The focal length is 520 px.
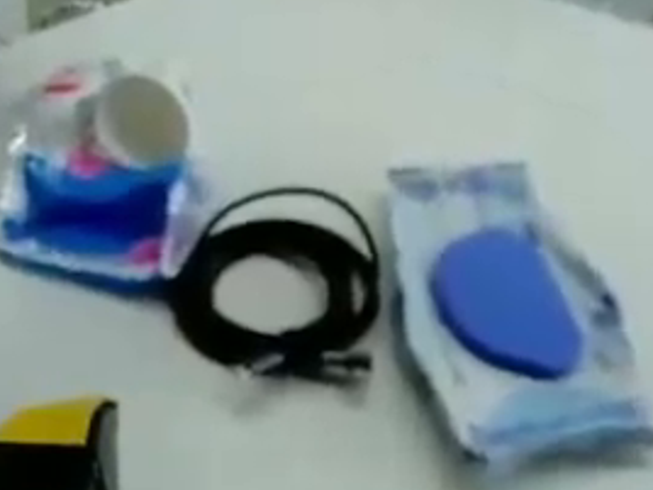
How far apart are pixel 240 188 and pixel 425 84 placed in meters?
0.257

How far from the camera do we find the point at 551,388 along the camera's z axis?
226mm

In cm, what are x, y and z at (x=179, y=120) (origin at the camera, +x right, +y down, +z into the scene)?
(-10.3, -8.3, 33.8)

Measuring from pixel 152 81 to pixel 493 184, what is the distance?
241mm

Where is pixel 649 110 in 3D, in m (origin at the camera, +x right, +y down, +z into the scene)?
(0.383, -0.153, 0.513)

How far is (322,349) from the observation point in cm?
23.8

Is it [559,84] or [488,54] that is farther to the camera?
[488,54]

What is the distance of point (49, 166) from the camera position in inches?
12.13

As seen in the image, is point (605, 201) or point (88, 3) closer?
point (605, 201)

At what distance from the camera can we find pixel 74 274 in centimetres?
27.9

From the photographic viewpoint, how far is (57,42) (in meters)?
0.560

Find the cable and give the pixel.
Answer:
(278, 281)

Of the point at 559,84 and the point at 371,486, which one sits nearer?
the point at 371,486

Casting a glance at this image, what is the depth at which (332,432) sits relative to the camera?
0.219 m

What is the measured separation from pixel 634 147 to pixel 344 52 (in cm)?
33.4

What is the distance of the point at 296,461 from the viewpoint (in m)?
0.208

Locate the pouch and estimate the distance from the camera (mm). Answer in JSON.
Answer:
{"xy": [515, 327], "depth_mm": 248}

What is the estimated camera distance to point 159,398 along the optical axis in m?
0.226

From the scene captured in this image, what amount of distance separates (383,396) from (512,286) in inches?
3.80
